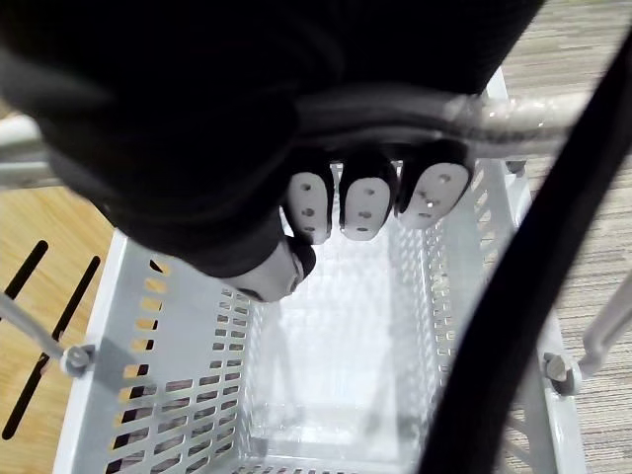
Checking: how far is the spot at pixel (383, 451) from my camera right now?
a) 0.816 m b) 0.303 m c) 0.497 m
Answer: b
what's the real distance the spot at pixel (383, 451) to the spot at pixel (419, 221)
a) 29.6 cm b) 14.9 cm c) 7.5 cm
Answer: a
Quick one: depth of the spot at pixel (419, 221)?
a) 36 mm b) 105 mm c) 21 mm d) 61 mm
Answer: b
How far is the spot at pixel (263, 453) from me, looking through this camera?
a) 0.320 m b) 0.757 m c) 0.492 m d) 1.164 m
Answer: a
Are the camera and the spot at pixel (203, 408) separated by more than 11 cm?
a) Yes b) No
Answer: a
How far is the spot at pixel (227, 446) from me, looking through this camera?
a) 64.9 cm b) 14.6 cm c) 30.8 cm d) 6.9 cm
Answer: c
